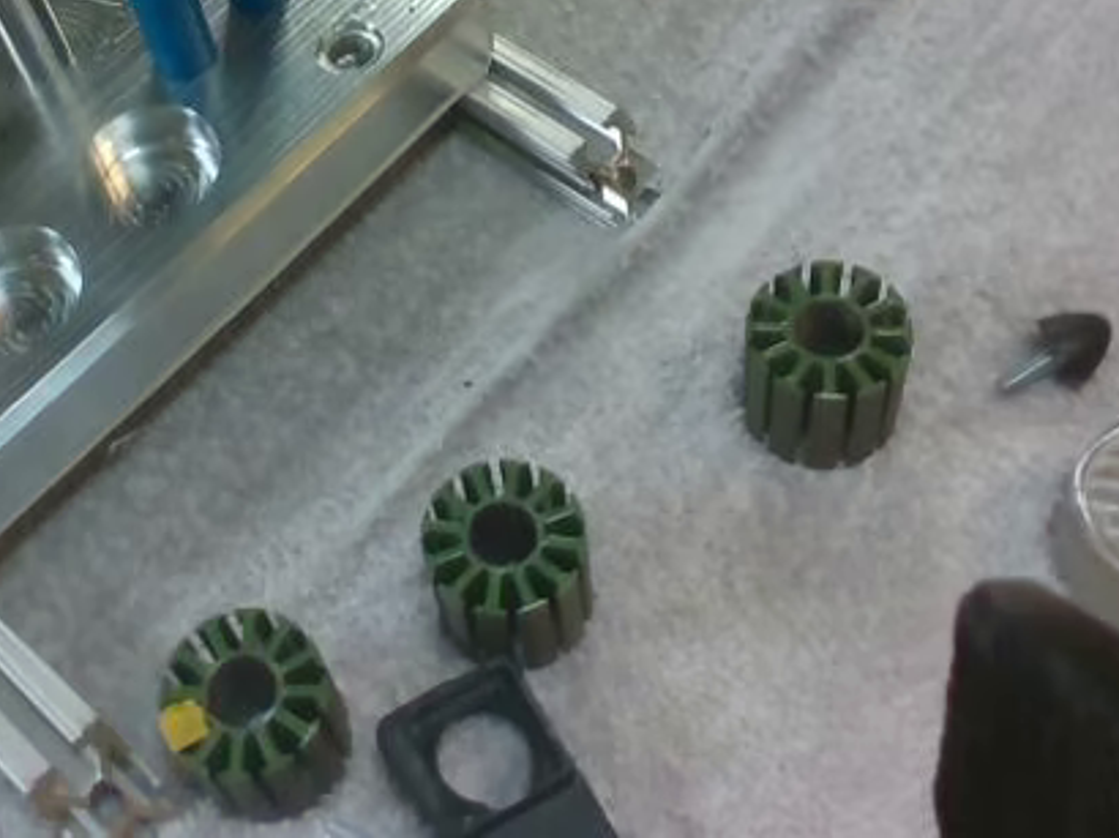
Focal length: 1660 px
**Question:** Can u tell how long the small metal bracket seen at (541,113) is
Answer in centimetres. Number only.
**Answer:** 6.2

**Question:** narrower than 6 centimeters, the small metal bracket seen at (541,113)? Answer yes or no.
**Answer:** yes

